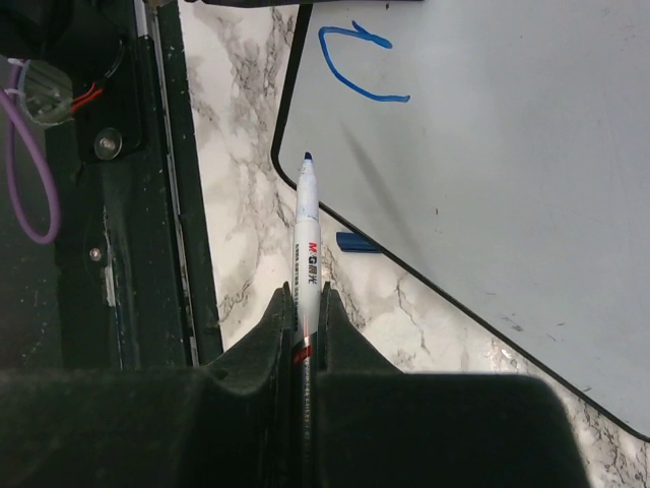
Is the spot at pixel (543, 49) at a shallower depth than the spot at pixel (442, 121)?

Yes.

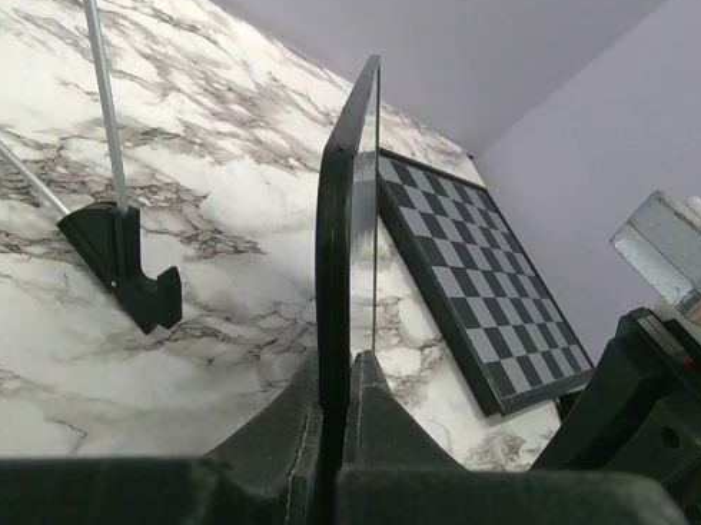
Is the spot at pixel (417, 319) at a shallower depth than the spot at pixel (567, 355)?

Yes.

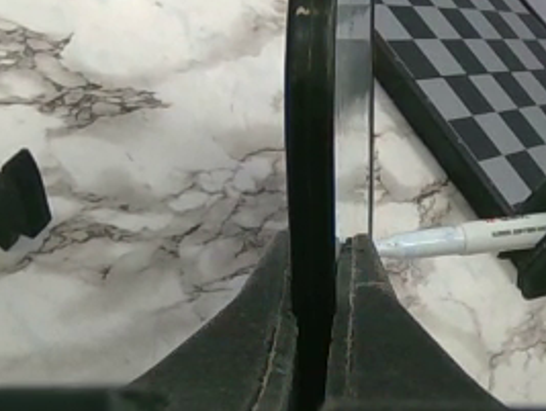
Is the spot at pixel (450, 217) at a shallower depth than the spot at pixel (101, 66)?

No.

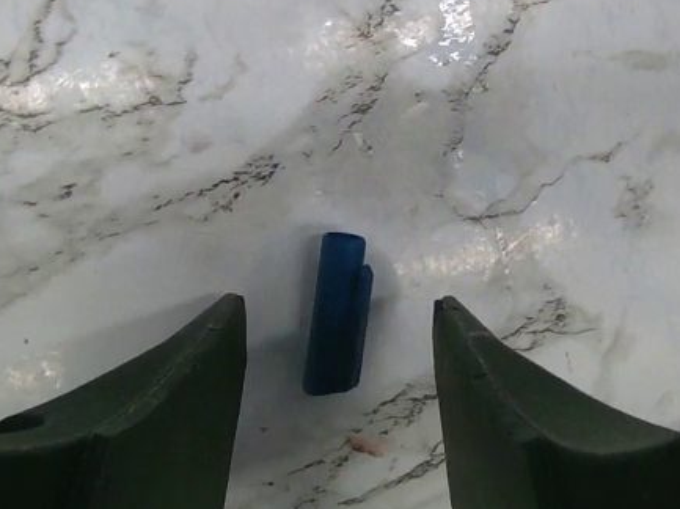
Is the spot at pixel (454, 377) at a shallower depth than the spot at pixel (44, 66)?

Yes.

